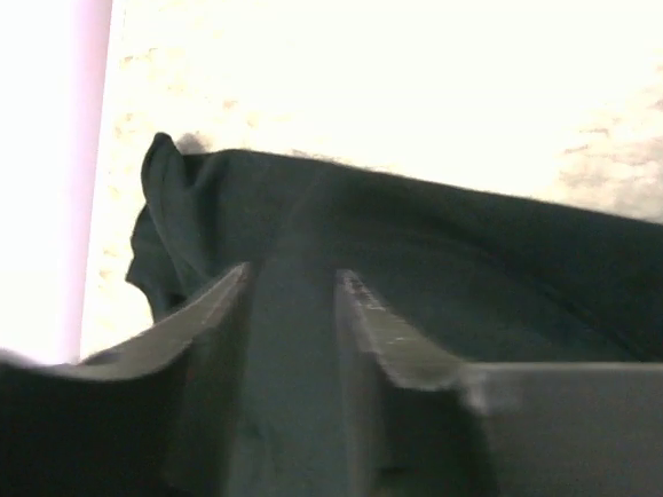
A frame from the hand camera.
The dark cloth at pixel 503,278 on the left side of the tool? Write 1 for yes and 0 for no. Answer: 0
